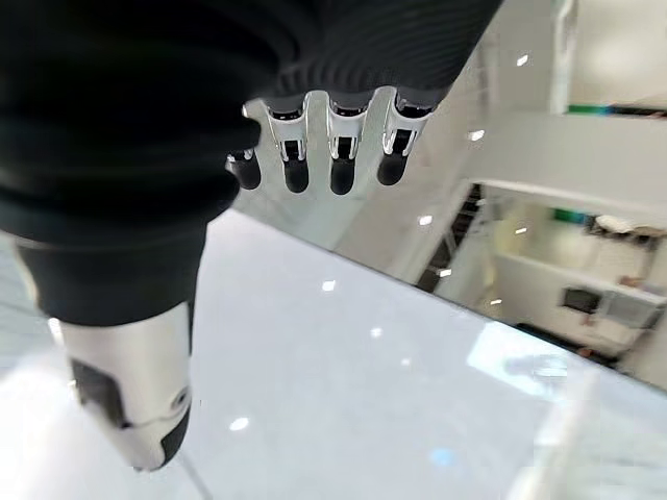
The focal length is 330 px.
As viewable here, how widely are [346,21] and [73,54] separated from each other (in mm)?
48

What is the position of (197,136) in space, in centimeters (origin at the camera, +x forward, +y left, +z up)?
(5.6, 2.0, 2.2)

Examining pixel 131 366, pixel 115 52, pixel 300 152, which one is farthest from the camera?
pixel 300 152

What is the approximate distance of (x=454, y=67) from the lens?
86 millimetres

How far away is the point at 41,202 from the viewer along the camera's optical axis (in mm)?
52

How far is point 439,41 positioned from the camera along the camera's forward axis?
76 millimetres

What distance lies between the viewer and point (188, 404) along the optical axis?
0.09 m

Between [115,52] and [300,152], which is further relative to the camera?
[300,152]

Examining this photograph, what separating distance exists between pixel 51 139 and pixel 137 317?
32 mm

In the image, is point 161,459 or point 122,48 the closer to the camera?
point 122,48

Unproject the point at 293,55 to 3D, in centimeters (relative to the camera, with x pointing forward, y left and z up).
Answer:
(6.6, 0.5, 4.2)

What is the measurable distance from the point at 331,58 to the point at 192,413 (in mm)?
654

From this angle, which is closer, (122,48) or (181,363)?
(122,48)

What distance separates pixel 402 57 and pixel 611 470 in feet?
1.45

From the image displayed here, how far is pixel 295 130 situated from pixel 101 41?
0.399 ft

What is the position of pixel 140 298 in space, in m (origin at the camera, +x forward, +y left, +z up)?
(0.062, 0.033, -0.006)

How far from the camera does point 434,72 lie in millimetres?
85

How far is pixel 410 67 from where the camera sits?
0.269ft

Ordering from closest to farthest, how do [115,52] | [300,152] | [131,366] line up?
[115,52], [131,366], [300,152]

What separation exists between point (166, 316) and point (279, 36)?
58 millimetres

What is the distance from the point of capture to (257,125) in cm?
6.8

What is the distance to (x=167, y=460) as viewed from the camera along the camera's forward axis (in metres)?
0.09

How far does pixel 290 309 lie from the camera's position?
0.69 m
